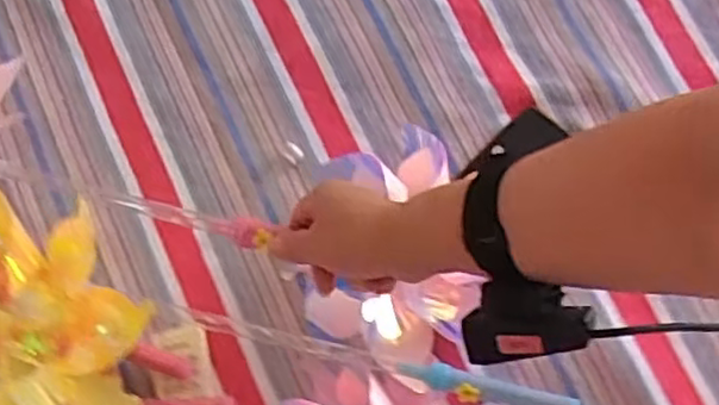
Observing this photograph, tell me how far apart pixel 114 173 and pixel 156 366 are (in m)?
0.187

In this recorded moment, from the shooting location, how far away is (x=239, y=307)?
70.8cm

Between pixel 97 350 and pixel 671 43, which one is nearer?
pixel 97 350

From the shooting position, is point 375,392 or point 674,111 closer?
point 674,111

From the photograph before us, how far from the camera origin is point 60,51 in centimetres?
81.3

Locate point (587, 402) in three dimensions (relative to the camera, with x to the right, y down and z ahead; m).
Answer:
(0.189, 0.164, 0.621)

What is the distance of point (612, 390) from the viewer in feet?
2.029

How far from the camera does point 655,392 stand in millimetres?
614

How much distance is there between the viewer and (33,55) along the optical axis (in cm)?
81.2

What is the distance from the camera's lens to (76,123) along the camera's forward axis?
2.547 feet

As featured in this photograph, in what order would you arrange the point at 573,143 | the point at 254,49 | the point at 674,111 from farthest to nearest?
1. the point at 254,49
2. the point at 573,143
3. the point at 674,111

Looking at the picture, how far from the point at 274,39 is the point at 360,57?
0.084 m

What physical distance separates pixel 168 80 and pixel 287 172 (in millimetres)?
145

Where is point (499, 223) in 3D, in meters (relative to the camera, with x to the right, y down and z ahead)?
(0.073, 0.011, 0.407)

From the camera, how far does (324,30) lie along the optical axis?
2.571ft

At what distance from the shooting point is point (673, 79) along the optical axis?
0.724 metres

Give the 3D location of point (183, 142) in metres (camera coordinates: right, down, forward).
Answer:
(-0.155, -0.051, 0.771)

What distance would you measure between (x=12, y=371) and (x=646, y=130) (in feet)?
1.648

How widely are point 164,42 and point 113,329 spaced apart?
30.1cm

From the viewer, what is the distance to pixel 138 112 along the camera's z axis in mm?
778

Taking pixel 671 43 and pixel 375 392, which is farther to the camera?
pixel 671 43

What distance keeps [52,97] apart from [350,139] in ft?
0.895

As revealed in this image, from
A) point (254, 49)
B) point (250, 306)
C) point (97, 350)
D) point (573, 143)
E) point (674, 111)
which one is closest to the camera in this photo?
point (674, 111)
